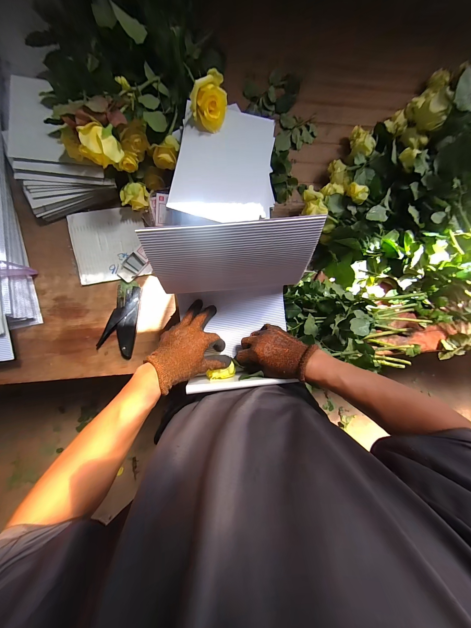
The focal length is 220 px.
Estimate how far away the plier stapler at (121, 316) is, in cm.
49.2
